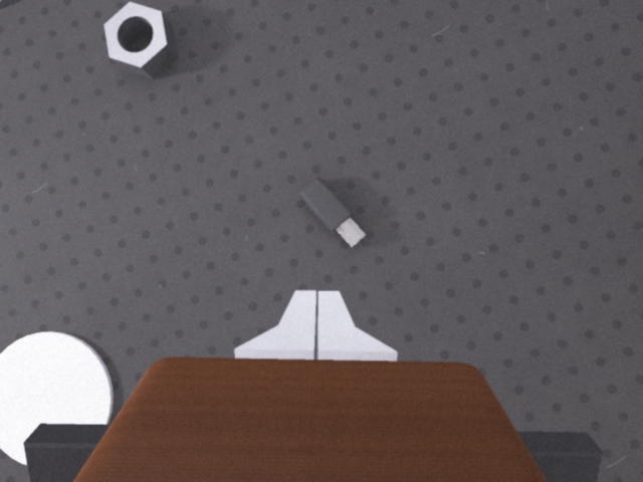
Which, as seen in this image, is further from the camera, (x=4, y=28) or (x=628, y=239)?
(x=4, y=28)

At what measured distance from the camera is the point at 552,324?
30.1 cm

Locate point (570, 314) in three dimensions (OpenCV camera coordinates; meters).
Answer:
(0.154, 0.046, 0.301)

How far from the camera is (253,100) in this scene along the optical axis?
1.065 ft

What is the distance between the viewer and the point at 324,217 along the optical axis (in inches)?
11.88

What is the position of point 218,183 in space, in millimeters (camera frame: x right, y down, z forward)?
(-68, -38, 323)

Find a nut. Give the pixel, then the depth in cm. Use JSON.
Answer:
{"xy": [131, 30], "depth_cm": 32.5}

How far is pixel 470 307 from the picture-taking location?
0.306 meters

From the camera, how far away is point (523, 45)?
0.313 m

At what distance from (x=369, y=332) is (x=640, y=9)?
0.879 feet

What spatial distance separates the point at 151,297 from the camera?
322 millimetres

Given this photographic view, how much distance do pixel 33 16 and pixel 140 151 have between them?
126mm

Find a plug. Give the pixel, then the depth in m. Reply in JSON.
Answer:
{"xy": [332, 211], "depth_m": 0.301}

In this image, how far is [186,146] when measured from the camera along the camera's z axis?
32.7cm

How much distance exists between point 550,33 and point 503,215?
12.1 cm

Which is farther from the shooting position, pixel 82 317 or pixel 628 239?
pixel 82 317

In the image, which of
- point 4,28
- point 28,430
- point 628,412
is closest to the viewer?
point 628,412

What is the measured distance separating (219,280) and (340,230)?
0.086 m

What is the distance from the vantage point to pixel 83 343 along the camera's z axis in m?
0.321

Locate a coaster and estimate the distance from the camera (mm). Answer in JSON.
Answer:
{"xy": [50, 387], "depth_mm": 320}
